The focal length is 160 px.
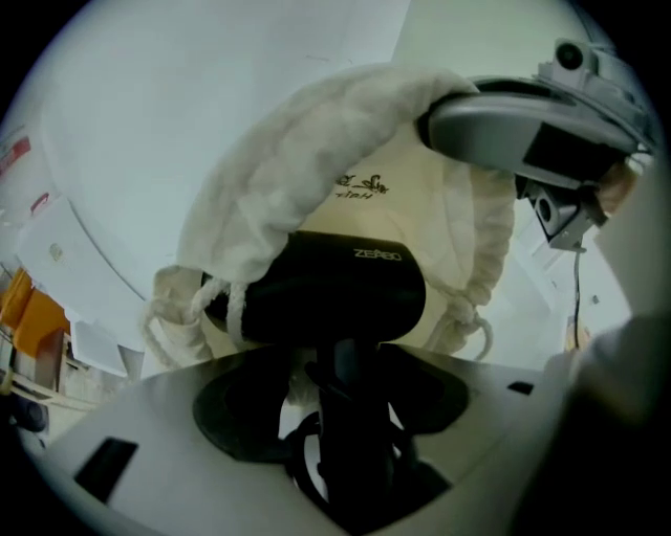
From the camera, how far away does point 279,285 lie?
3.11 inches

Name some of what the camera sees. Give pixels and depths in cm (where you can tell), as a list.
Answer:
- hair dryer (336, 288): 8.2 cm
- bag (316, 158)
